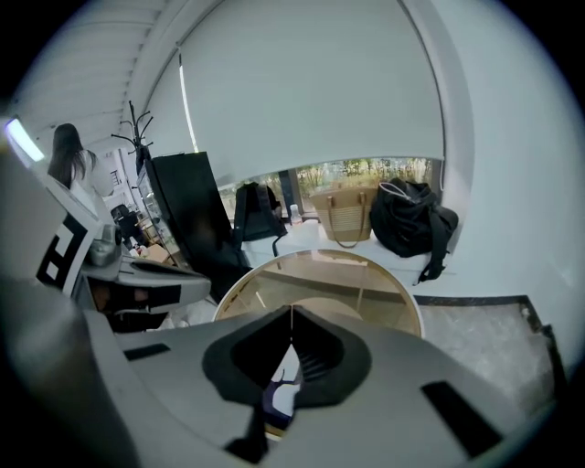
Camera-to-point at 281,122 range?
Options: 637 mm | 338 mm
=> 637 mm
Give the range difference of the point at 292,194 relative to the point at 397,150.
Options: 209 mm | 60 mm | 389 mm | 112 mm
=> 389 mm
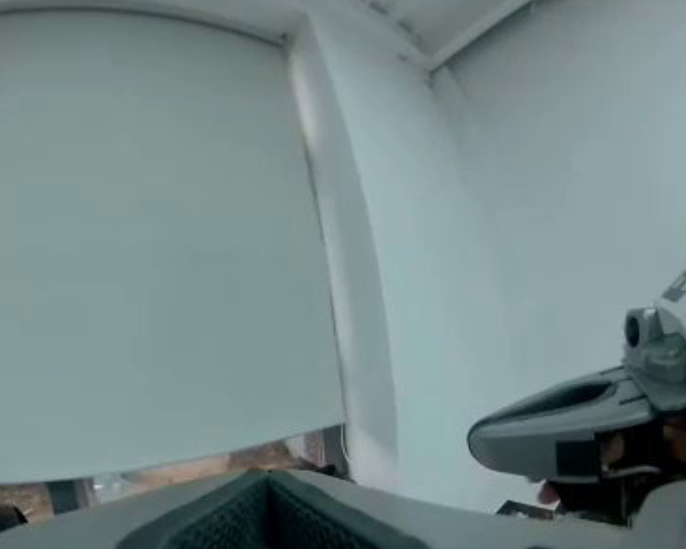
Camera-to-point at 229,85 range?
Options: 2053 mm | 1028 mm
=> 1028 mm
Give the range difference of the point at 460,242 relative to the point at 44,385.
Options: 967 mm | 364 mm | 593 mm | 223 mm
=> 967 mm
